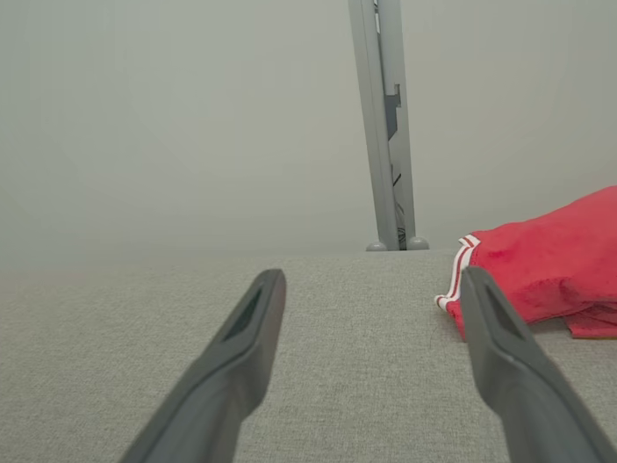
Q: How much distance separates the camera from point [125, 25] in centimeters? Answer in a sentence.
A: In this image, the depth of point [125, 25] is roughly 70.9 centimeters.
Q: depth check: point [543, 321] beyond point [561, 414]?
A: Yes
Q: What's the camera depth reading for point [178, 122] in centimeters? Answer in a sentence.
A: Point [178, 122] appears at a camera distance of 75.5 centimeters.
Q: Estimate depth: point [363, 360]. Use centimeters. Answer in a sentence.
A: The z-distance from the camera to point [363, 360] is 29.0 centimeters.
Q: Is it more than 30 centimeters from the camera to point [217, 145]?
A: Yes
